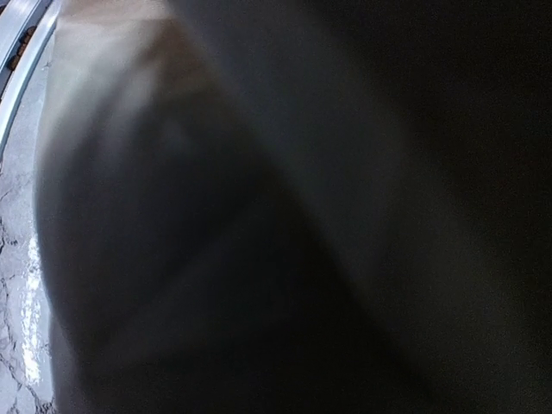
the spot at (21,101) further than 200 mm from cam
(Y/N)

N

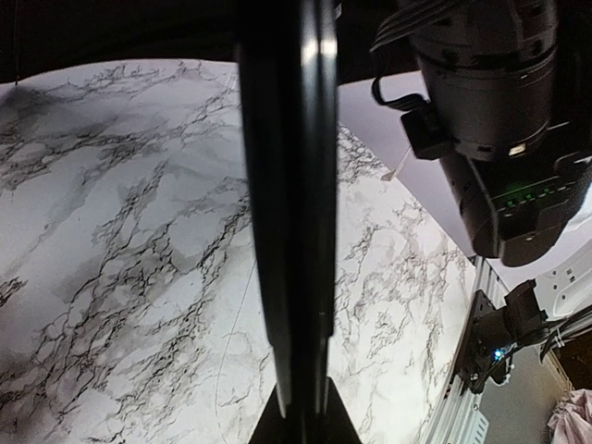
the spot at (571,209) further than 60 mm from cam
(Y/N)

Y

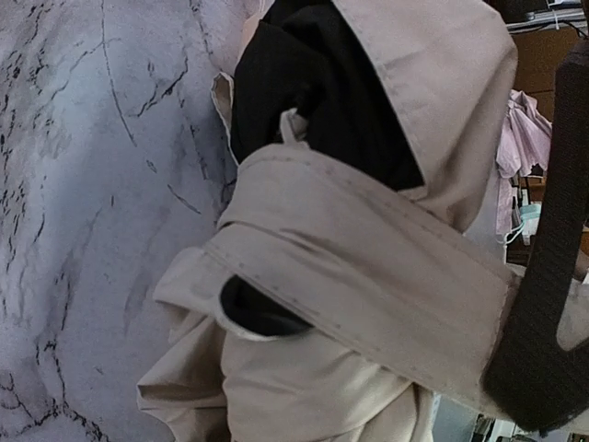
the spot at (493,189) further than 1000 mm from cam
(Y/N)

N

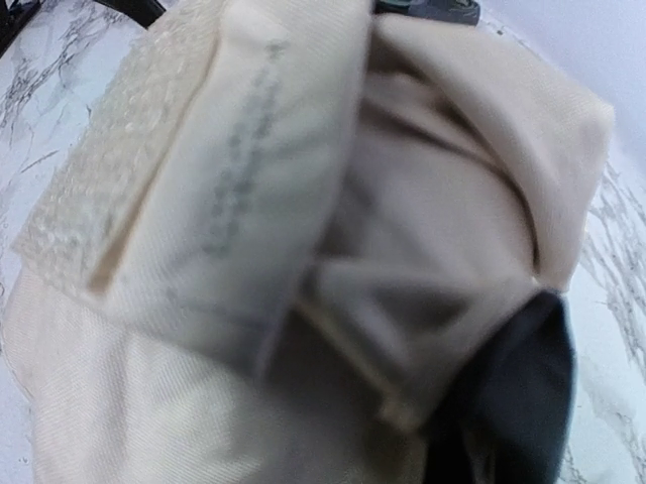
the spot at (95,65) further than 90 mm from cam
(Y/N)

Y

